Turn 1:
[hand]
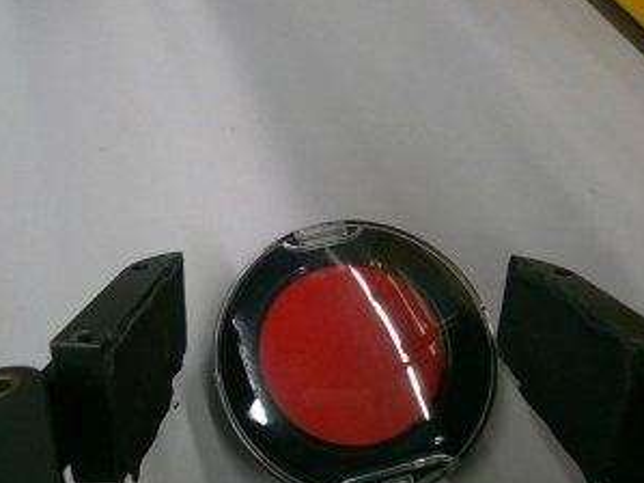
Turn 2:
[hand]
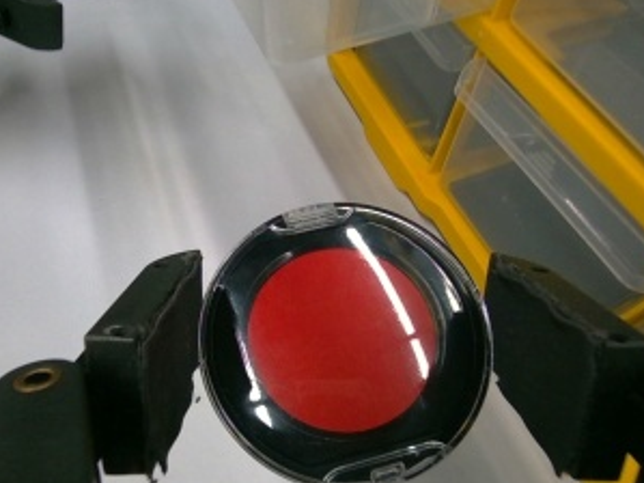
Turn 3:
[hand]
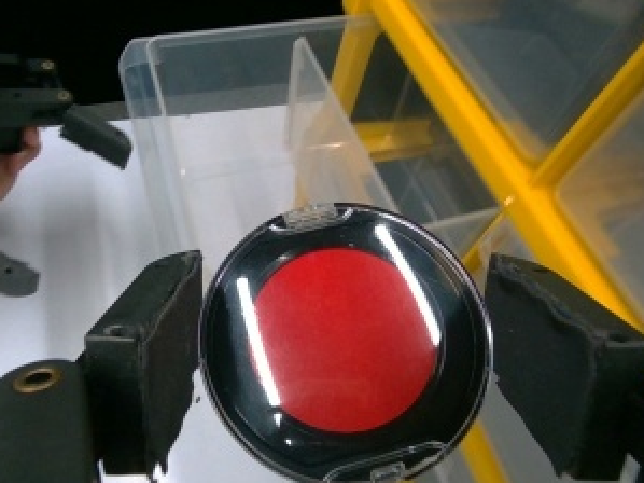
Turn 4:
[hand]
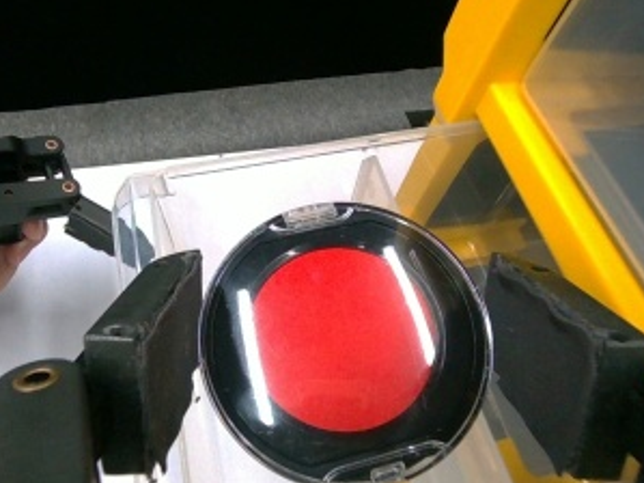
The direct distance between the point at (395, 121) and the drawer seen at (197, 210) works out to 41.6 in.
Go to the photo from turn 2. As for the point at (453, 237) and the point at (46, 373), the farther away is the point at (453, 237).
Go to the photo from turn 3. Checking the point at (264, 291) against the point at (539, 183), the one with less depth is the point at (264, 291).
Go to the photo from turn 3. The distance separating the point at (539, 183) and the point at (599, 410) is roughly 4.0 in.
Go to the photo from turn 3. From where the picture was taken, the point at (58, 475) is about 1.8 in away.
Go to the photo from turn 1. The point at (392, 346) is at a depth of 4.1 in.
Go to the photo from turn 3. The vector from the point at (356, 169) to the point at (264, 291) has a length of 4.7 in.
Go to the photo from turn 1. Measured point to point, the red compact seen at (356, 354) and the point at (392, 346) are 0.3 in apart.
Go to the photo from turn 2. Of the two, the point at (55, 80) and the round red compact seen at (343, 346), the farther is the point at (55, 80).
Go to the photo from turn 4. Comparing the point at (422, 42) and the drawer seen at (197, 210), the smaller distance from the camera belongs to the drawer seen at (197, 210).
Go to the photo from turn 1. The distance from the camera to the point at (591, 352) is 2.8 in.
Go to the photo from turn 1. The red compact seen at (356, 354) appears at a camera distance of 4.1 in.
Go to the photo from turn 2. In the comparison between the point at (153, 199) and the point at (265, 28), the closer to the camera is the point at (265, 28).
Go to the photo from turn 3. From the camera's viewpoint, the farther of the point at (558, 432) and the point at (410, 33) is the point at (410, 33).
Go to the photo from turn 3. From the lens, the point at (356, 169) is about 7.7 in away.
